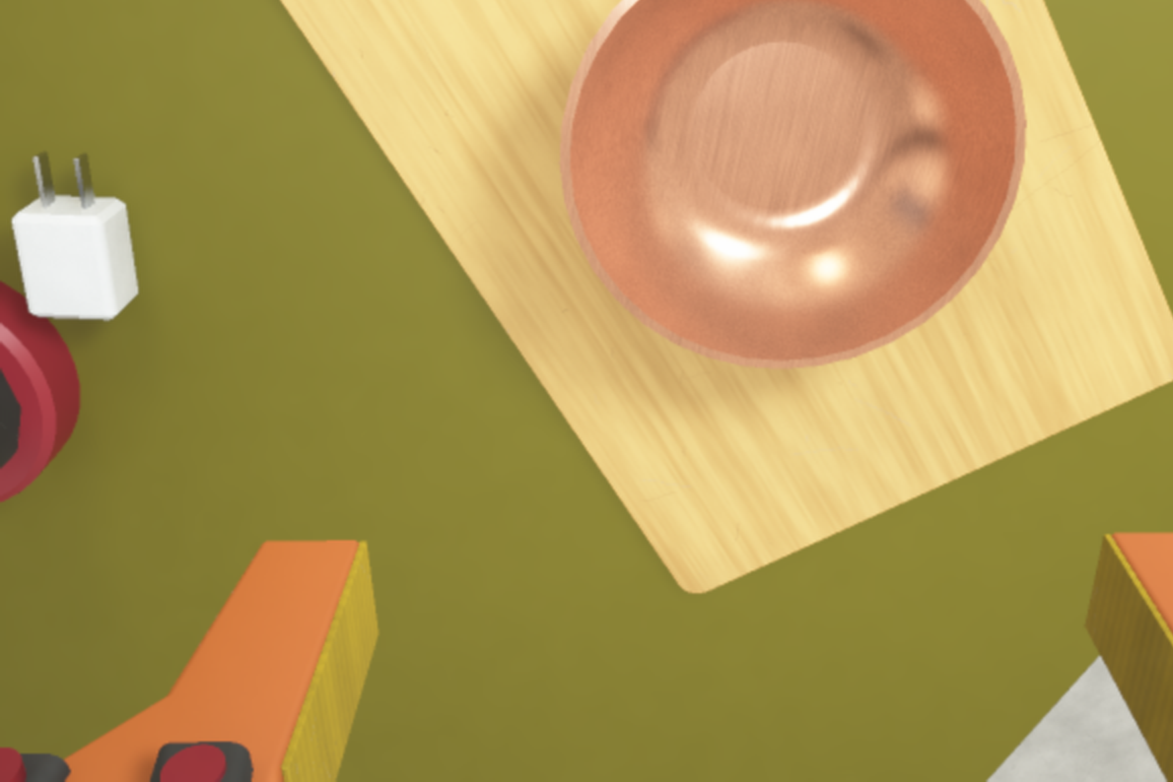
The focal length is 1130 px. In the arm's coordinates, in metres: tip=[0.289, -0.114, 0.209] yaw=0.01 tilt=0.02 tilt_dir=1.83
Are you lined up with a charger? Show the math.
Charger: at (74, 250)
Where the gripper would land: (669, 55)
Error right in the image ≈ -0.191 m
Error up in the image ≈ -0.060 m
Image right, in the arm's axes = (cos(yaw), sin(yaw)) = (cos(0.01), sin(0.01)) = (1.000, 0.010)
Image up, in the arm's axes = (-sin(yaw), cos(yaw)) = (-0.010, 1.000)
Move = error right × image right + error up × image up = -0.191 × (1.000, 0.010) + (-0.060) × (-0.010, 1.000) = (-0.190, -0.062) m
New position = tip + move = (0.289, -0.114) + (-0.190, -0.062) = (0.099, -0.176) m
Distance to move = √((-0.190)² + (-0.062)²) = 0.200 m
Lined up (within 0.02 m)? 0.200 ≥ 0.02, so no
